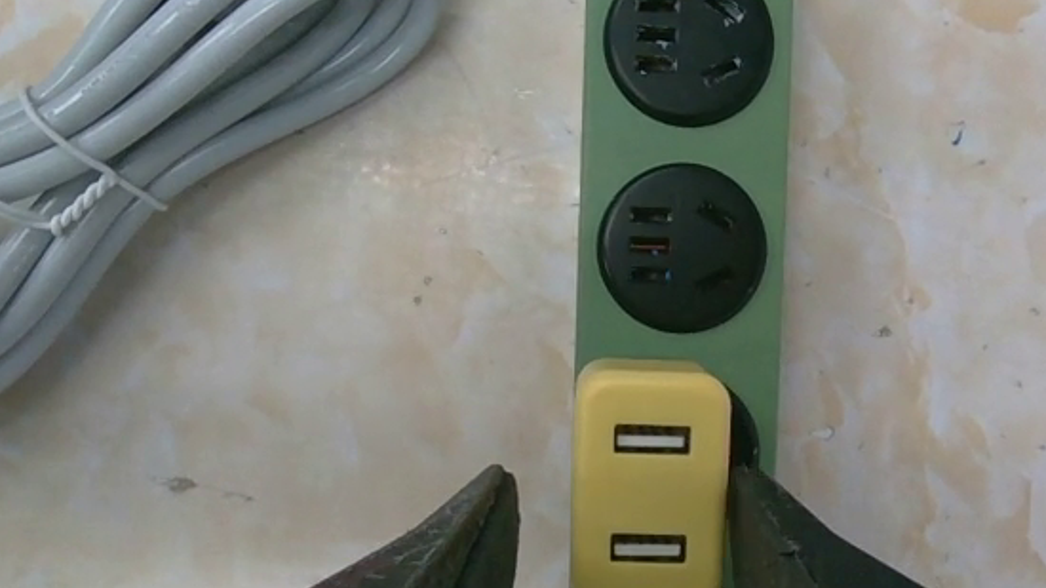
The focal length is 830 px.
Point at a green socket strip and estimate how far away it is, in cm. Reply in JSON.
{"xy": [672, 117], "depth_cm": 17.7}
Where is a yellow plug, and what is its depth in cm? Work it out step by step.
Pixel: (649, 404)
Endpoints: (574, 484), (725, 489)
Size in pixels = √((725 - 574)² + (489 - 484)²) = 151 px
Actual size ≈ 2.4 cm
Depth = focal length · actual size / size in pixels = 830 · 2.4 / 151 = 13.2 cm
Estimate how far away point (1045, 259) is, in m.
0.214
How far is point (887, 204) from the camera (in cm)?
21.1
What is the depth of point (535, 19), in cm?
20.4
